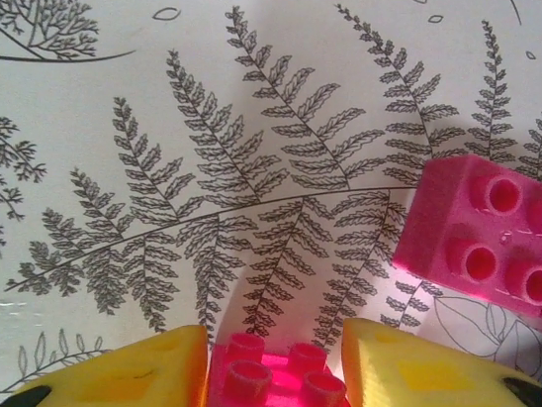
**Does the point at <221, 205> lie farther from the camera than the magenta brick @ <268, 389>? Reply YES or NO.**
YES

